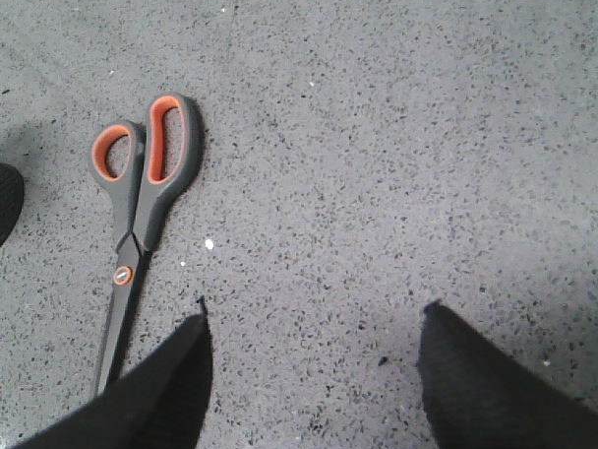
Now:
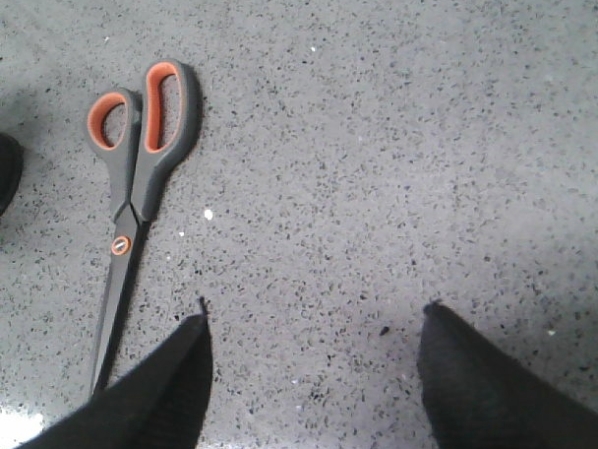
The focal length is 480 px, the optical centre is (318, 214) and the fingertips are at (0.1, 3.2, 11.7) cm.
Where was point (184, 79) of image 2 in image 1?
[186, 112]
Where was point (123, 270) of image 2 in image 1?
[124, 299]
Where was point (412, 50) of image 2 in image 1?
[407, 86]
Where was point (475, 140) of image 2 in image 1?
[469, 172]
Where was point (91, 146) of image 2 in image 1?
[95, 176]
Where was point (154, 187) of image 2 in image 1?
[156, 218]
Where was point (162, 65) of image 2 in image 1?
[165, 98]
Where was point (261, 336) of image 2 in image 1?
[260, 366]
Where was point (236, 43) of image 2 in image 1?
[237, 78]
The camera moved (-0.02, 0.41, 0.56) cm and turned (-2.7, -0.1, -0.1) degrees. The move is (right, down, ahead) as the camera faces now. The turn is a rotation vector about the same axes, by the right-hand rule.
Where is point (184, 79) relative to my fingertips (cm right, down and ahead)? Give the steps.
In image 1: (186, 112)
Lens distortion: small
With the camera's turn undone = (186, 112) rotated by (2.7, 0.1, 0.1) degrees = (186, 88)
Shift in y = 88 - 79 = 9 px, too small to triangulate
Estimated depth ≈ 29.5 cm
Right of the camera = (x - centre x) × depth / focal length = (184 - 318) × 29.5 / 480 = -8.2 cm
Down from the camera = (y - centre y) × depth / focal length = (79 - 214) × 29.5 / 480 = -8.3 cm
Offset = (right, down, depth) - fingertips = (-8.2, -8.3, 29.5) - (0.1, 3.2, 11.7) = (-8.3, -11.5, 17.8) cm
Between the fingers? no
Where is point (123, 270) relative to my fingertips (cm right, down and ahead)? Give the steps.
In image 1: (124, 299)
Lens distortion: small
With the camera's turn undone = (124, 299) rotated by (2.7, 0.1, 0.1) degrees = (126, 275)
Shift in y = 275 - 270 = 5 px, too small to triangulate
Estimated depth ≈ 25.9 cm
Right of the camera = (x - centre x) × depth / focal length = (123 - 318) × 25.9 / 480 = -10.5 cm
Down from the camera = (y - centre y) × depth / focal length = (270 - 214) × 25.9 / 480 = 3.0 cm
Offset = (right, down, depth) - fingertips = (-10.5, 3.0, 25.9) - (0.1, 3.2, 11.7) = (-10.6, -0.2, 14.2) cm
Between the fingers? no
